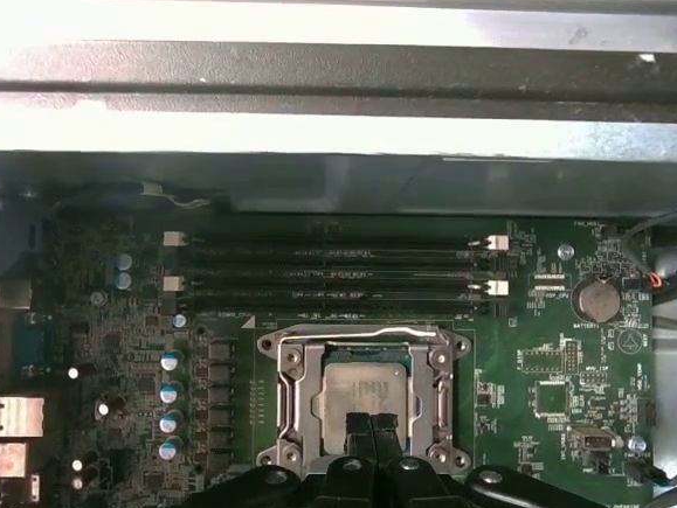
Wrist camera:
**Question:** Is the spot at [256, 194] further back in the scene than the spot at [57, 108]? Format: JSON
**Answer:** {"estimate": true}

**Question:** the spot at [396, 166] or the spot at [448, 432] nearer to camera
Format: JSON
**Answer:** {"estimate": "spot at [396, 166]"}

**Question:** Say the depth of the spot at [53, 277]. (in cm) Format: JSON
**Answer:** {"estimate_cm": 22}

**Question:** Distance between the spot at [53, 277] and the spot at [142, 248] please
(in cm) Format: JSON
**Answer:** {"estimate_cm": 4}

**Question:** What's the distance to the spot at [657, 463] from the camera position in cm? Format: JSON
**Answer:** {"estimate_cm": 24}

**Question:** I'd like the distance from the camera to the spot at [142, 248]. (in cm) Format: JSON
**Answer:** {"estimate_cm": 22}

